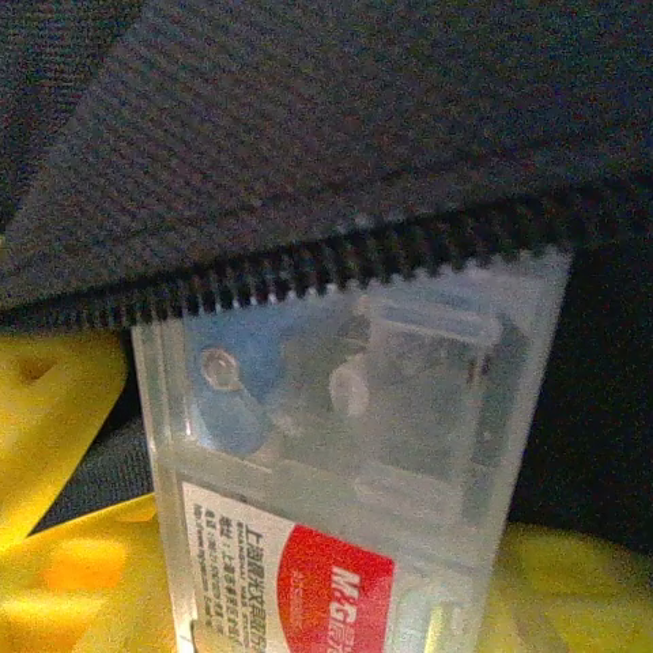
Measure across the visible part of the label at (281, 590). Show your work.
Actual span ≈ 2.7 cm
Edges: (190, 556), (385, 629)
Span in pixels = √((385 − 190)² + (629 − 556)²) = 208 px
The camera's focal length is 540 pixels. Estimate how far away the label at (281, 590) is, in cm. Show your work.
Depth = focal length × actual span ÷ span in pixels = 540 × 2.7 ÷ 208 = 7.0 cm
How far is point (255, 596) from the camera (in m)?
0.073
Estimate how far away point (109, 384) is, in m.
0.081
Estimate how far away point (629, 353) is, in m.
0.069
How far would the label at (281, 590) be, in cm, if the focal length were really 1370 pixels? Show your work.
Depth = focal length × actual span ÷ span in pixels = 1370 × 2.7 ÷ 208 = 17.8 cm
